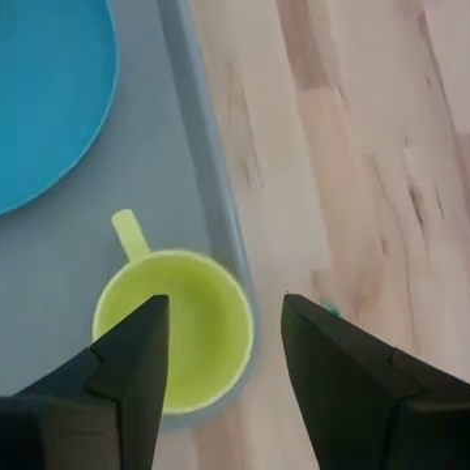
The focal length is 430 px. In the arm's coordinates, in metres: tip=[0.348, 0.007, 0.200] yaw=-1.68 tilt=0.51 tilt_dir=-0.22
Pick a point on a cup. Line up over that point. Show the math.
Cup: at (212, 317)
Going straight down, the gripper lands at: (183, 304)
Offset right in the image ≈ 0.019 m
Offset up in the image ≈ -0.008 m
Image right, in the arm's axes = (cos(yaw), sin(yaw)) = (cos(-1.68), sin(-1.68)) = (-0.109, -0.994)
Image up, in the arm's axes = (-sin(yaw), cos(yaw)) = (0.994, -0.109)
Move = offset right * image right + offset up * image up = 0.019 * (-0.109, -0.994) + (-0.008) * (0.994, -0.109) = (-0.010, -0.018) m
New position = tip + move = (0.348, 0.007) + (-0.010, -0.018) = (0.338, -0.011) m
Distance to move = sqrt((-0.010)^2 + (-0.018)^2) = 0.021 m
Lined up already (within 0.02 m)? 0.021 >= 0.02, so no
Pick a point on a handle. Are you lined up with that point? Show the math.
Handle: at (127, 227)
Going straight down, the gripper lands at: (183, 304)
Offset right in the image ≈ -0.036 m
Offset up in the image ≈ 0.044 m
Image right, in the arm's axes = (cos(yaw), sin(yaw)) = (cos(-1.68), sin(-1.68)) = (-0.109, -0.994)
Image up, in the arm's axes = (-sin(yaw), cos(yaw)) = (0.994, -0.109)
Move = offset right * image right + offset up * image up = -0.036 * (-0.109, -0.994) + 0.044 * (0.994, -0.109) = (0.048, 0.031) m
New position = tip + move = (0.348, 0.007) + (0.048, 0.031) = (0.396, 0.038) m
Distance to move = sqrt(0.048^2 + 0.031^2) = 0.057 m
Lined up (within 0.02 m)? 0.057 >= 0.02, so no
